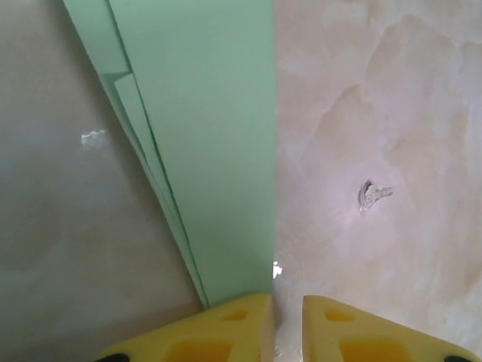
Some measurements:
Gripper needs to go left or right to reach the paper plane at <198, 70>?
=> Pretty sure it's left.
